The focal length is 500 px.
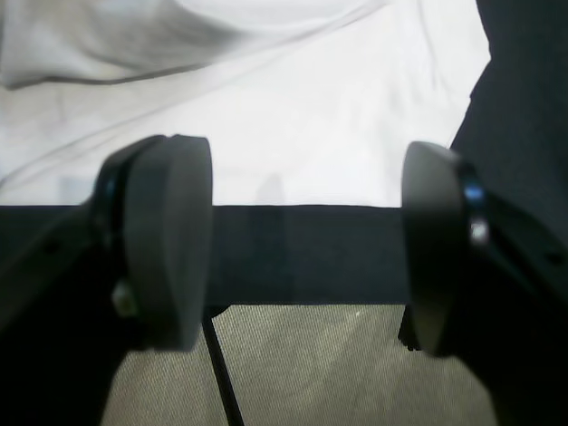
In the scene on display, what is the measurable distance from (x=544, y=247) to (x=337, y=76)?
156 mm

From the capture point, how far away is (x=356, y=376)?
1.216m

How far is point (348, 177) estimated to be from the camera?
0.761ft

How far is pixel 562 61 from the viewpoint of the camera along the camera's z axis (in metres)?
0.253

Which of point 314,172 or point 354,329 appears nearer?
point 314,172

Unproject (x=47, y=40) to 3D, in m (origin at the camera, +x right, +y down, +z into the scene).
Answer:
(-0.077, -0.057, 0.165)

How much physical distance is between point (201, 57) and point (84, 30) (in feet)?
0.132

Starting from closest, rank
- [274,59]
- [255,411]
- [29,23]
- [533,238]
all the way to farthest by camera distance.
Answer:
[533,238]
[29,23]
[274,59]
[255,411]

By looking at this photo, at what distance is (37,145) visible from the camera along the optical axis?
0.182m

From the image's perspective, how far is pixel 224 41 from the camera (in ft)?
0.596

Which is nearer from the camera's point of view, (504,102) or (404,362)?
(504,102)

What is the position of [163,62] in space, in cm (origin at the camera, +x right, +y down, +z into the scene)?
(-4.3, -5.5, 18.2)

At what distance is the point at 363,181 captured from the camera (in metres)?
0.235

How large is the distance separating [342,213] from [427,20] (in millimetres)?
96

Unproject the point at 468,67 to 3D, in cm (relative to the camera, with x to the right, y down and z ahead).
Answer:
(8.9, -7.0, 23.5)

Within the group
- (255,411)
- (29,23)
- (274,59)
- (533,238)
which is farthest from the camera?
(255,411)

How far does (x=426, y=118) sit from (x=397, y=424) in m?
1.256

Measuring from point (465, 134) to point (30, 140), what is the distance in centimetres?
19.5

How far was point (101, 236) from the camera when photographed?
0.082m

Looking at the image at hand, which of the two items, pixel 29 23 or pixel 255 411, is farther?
pixel 255 411

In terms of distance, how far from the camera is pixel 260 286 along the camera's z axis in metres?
0.240

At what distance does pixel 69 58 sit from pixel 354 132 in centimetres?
12.0

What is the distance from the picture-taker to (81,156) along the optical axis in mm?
190
